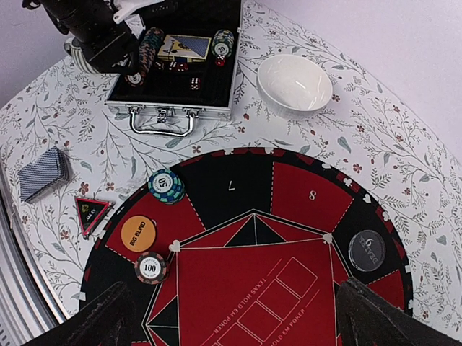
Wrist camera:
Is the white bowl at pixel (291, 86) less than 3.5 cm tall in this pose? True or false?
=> False.
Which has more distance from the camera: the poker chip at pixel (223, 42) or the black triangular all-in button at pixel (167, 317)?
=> The poker chip.
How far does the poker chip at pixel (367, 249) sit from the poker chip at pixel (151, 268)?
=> Around 28.5 cm.
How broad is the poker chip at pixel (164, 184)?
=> Around 5.0 cm.
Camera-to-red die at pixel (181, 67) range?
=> Around 40.0 cm.
